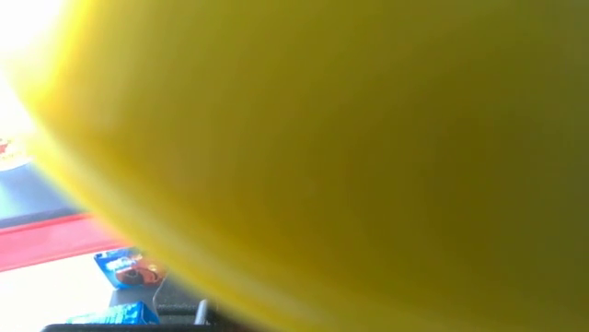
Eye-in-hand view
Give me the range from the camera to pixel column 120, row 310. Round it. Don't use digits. Forty-six centimetres
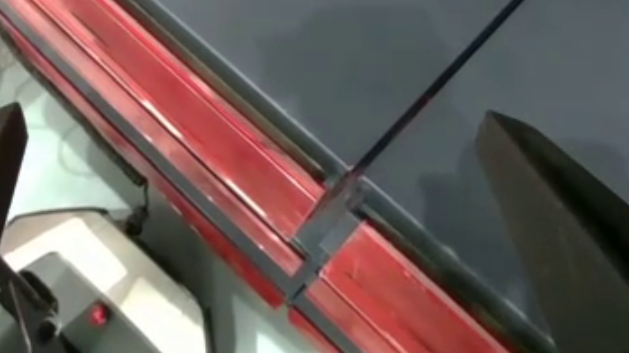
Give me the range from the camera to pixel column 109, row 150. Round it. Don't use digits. One hundred twenty-four centimetres
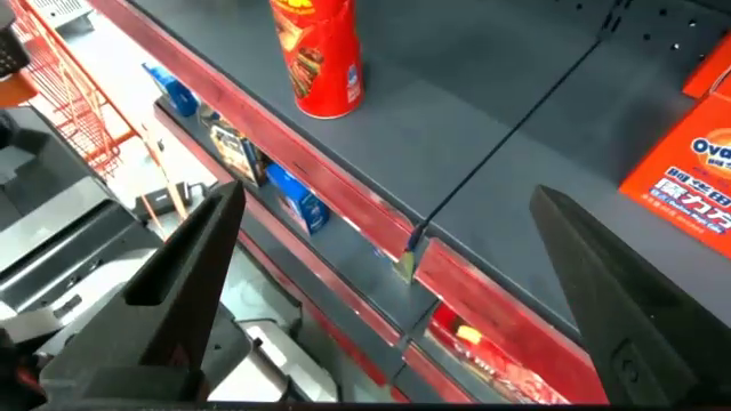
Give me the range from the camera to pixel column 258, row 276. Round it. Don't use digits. One hundred thirty-seven centimetres
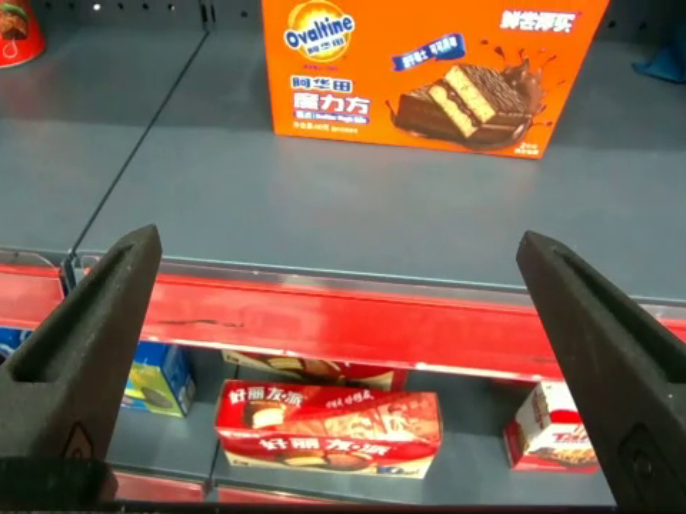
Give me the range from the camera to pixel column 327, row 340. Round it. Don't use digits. Twenty-four centimetres
